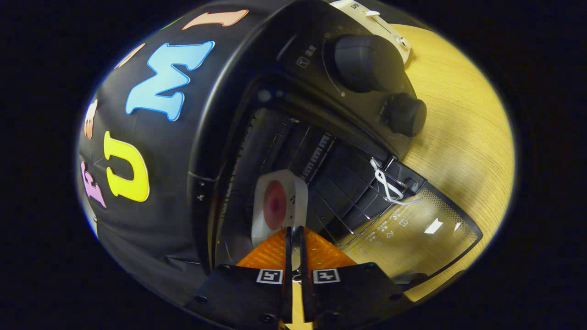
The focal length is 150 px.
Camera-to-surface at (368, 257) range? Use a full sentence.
In this image, the depth of the surface at (368, 257) is roughly 13.3 cm.
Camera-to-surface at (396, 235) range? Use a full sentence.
In this image, the depth of the surface at (396, 235) is roughly 11.8 cm.
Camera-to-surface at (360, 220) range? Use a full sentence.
In this image, the depth of the surface at (360, 220) is roughly 15.7 cm.
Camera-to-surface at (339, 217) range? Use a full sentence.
In this image, the depth of the surface at (339, 217) is roughly 18.1 cm.
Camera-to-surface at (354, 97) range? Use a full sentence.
In this image, the depth of the surface at (354, 97) is roughly 6.4 cm.
